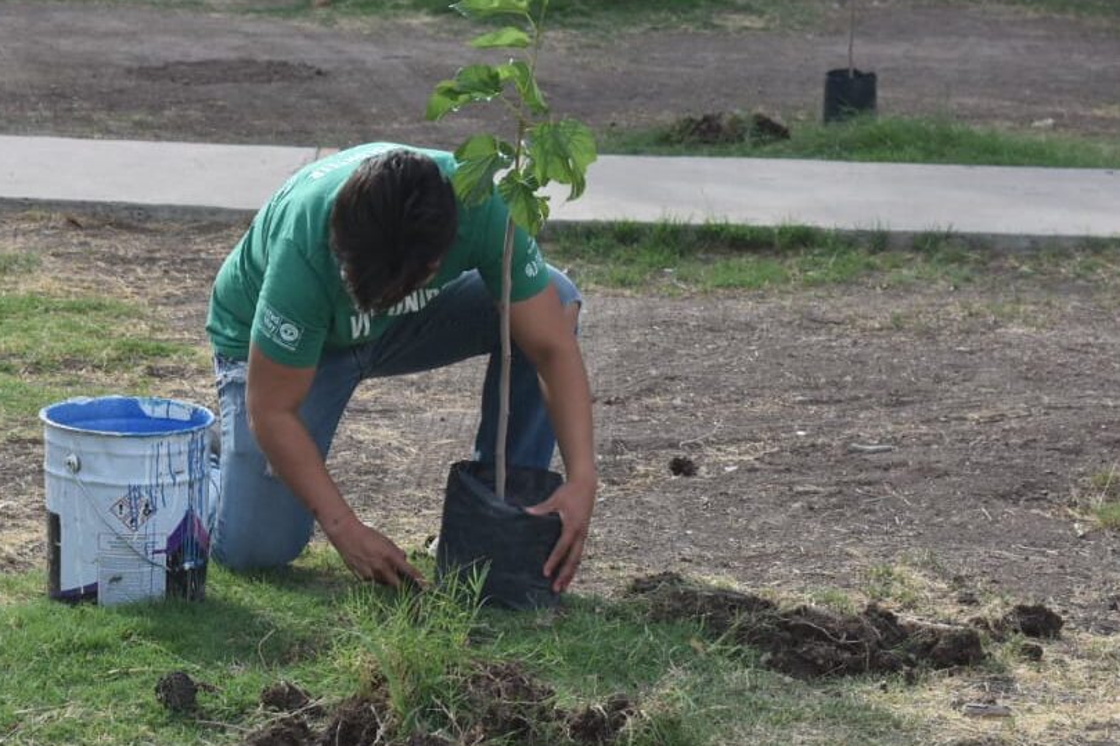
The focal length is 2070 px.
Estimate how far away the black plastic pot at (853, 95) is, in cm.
1113.3
